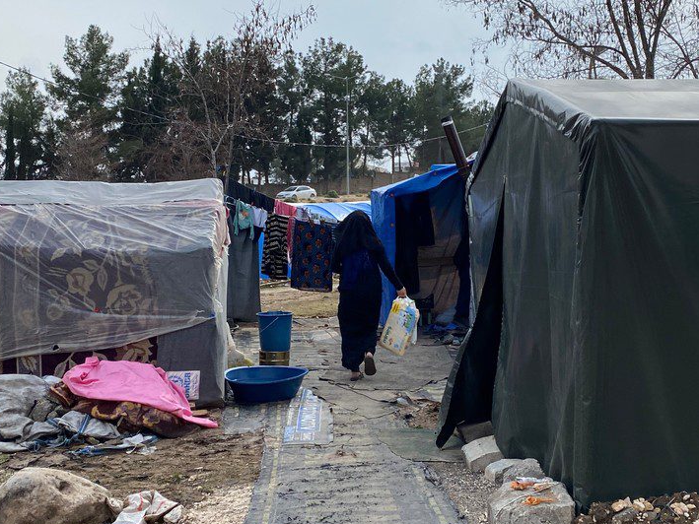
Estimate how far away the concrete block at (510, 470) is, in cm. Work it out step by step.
Endpoints: (483, 475), (540, 465)
Real size ≈ 33.2 cm
Apparent size = sqrt((540 - 483)^2 + (475 - 465)^2) = 58 px
Focal length ≈ 730 px
Depth = focal length * real size / apparent size = 730 * 33.2 / 58 = 417.9 cm
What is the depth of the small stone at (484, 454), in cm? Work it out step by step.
Endpoints: (465, 463), (499, 448)
Real size ≈ 23.7 cm
Apparent size = sqrt((499 - 465)^2 + (463 - 448)^2) = 37 px
Depth = focal length * real size / apparent size = 730 * 23.7 / 37 = 467.6 cm
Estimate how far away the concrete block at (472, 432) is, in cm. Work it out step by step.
Endpoints: (458, 435), (492, 425)
Real size ≈ 25.6 cm
Apparent size = sqrt((492 - 458)^2 + (435 - 425)^2) = 35 px
Depth = focal length * real size / apparent size = 730 * 25.6 / 35 = 533.9 cm
